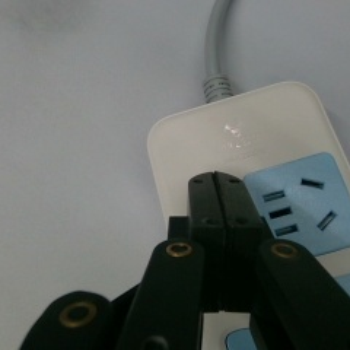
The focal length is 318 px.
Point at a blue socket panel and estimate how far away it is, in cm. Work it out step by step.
Location: (301, 204)
Endpoints: (288, 163), (322, 254)
Span in the image = sqrt((322 - 288)**2 + (254 - 163)**2) = 97 px
Real span ~ 3.3 cm
Distance from the camera = focal length * real span / span in the image = 318 * 3.3 / 97 = 10.8 cm
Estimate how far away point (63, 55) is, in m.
0.18
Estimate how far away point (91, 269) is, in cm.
14.3
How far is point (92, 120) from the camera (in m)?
0.16
